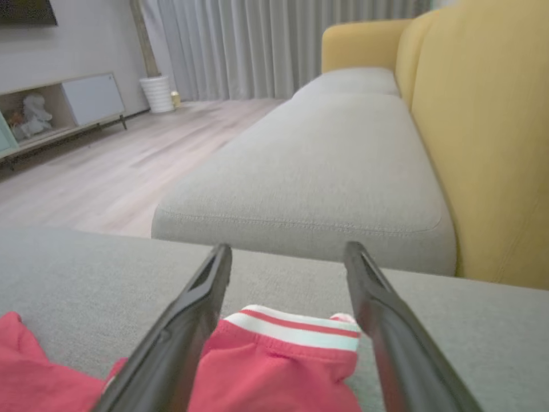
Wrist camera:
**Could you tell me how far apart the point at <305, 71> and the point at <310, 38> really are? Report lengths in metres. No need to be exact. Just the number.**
0.34

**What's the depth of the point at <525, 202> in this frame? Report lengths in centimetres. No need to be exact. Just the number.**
32

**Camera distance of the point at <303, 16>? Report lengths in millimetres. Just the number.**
3186

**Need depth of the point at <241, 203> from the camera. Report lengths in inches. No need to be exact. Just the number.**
20

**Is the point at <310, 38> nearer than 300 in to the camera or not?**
yes

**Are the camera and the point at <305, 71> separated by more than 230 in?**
no

